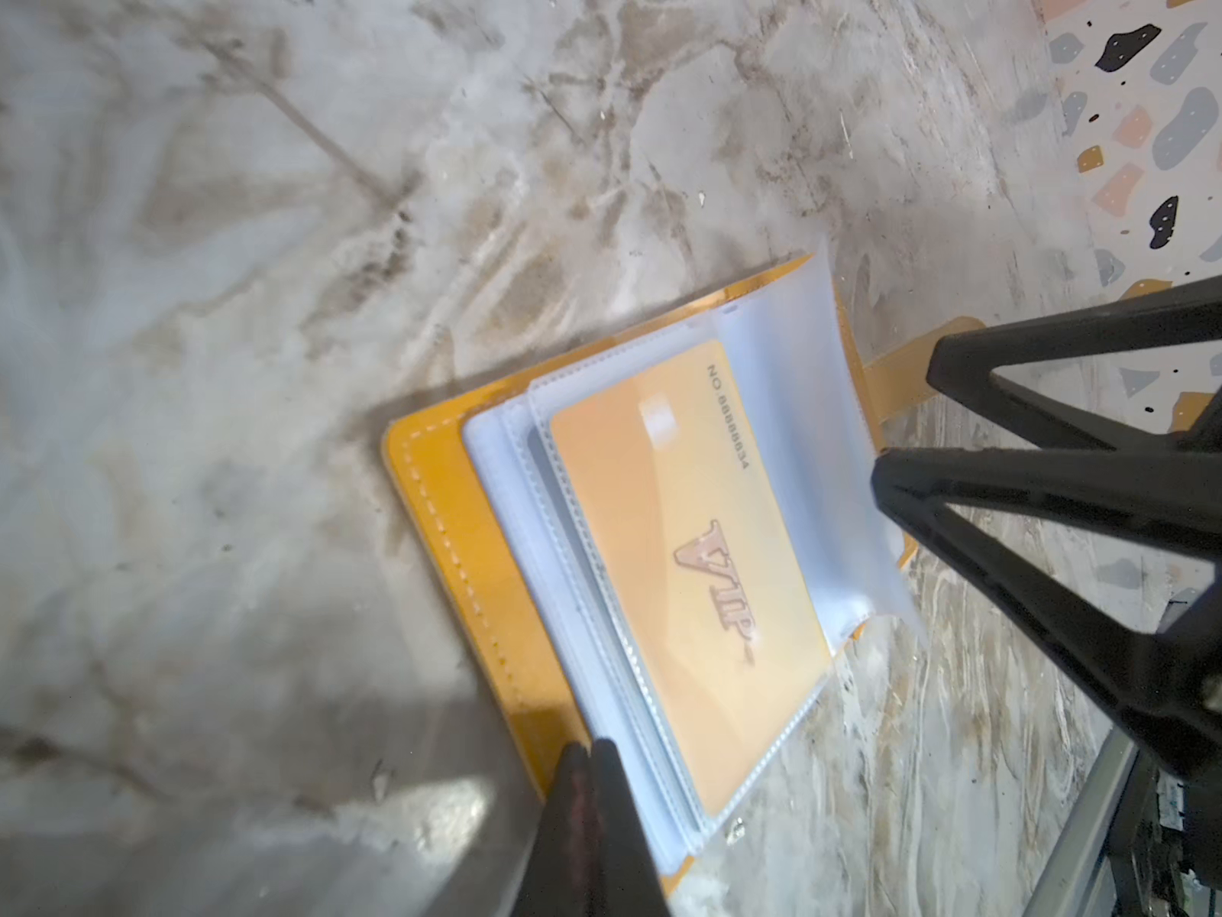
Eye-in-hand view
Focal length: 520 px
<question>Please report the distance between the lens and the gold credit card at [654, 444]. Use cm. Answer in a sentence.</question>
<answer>The gold credit card at [654, 444] appears at a camera distance of 11.0 centimetres.</answer>
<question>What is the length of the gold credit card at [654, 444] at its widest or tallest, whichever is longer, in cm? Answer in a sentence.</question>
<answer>The true length of the gold credit card at [654, 444], not its pixel size, is 8.7 centimetres.</answer>
